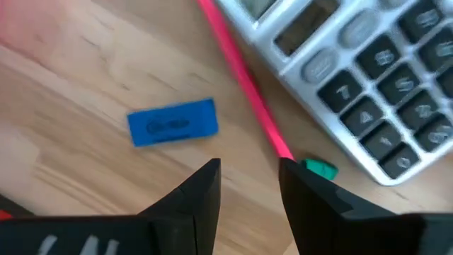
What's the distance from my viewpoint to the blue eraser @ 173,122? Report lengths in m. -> The depth is 0.136 metres.
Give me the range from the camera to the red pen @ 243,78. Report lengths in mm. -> The red pen @ 243,78 sits about 127 millimetres away.
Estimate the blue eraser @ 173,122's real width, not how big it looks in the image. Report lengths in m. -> About 0.021 metres.
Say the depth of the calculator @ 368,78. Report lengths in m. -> Depth: 0.109 metres.
